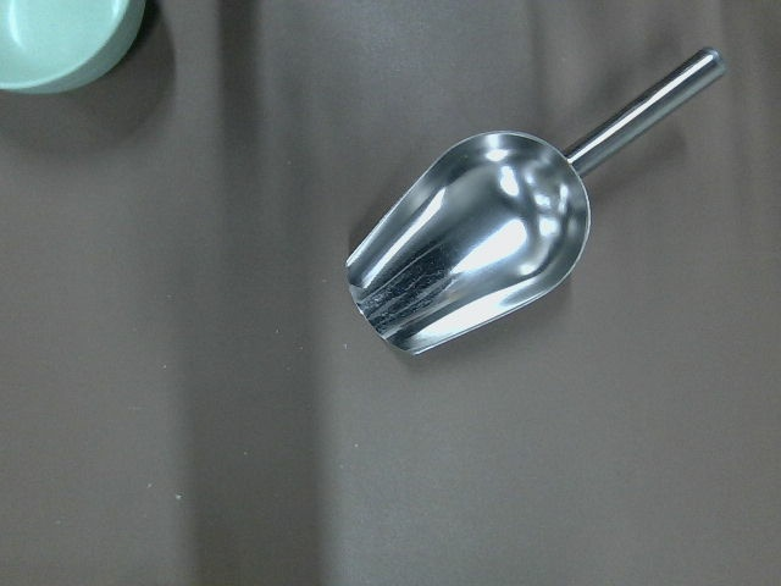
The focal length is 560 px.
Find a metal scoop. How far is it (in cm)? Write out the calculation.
Location: (470, 244)
Endpoints: (513, 132), (578, 260)
Size in the image = sqrt((578 - 513)^2 + (260 - 132)^2) = 144 px
Real size: about 8.0 cm
Depth = focal length * real size / size in the image = 560 * 8.0 / 144 = 31.1 cm
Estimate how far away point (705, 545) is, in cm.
35.0
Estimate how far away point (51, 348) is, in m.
0.36
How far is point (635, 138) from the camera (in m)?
0.32
